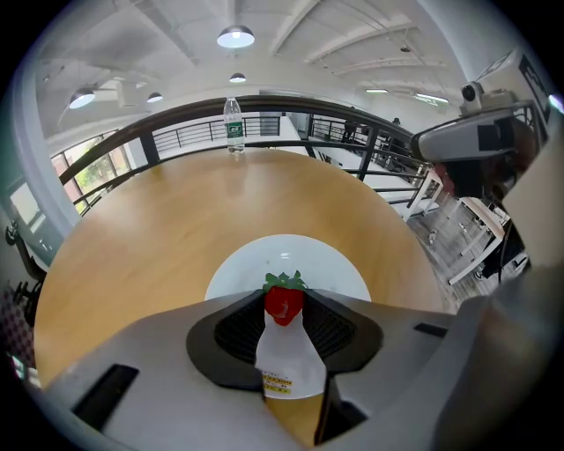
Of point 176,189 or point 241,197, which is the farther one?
point 176,189

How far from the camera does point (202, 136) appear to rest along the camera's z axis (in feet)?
14.777

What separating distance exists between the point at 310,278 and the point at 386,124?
114.4 cm

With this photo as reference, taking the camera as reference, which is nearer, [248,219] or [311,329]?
[311,329]

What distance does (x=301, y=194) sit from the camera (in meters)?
0.252

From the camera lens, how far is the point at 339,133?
4246 millimetres

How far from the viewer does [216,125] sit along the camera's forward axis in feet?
14.186

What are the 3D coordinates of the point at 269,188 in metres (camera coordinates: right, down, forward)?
(-0.025, -0.071, 0.264)

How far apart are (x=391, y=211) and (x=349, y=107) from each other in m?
0.772

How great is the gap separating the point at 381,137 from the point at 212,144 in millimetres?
6021

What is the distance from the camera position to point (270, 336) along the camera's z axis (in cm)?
8.7

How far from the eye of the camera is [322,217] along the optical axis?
0.205m

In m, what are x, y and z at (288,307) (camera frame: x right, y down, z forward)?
(0.006, 0.064, 0.090)

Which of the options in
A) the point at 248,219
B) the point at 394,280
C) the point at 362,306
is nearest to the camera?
the point at 362,306

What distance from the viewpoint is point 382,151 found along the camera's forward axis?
809 millimetres

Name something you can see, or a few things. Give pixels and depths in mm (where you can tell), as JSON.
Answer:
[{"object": "plate", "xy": [256, 265], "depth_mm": 135}, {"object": "water bottle", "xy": [233, 124]}, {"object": "strawberry", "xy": [284, 304], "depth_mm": 91}]

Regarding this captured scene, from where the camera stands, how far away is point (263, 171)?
33.3cm

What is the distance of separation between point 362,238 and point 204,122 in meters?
6.448
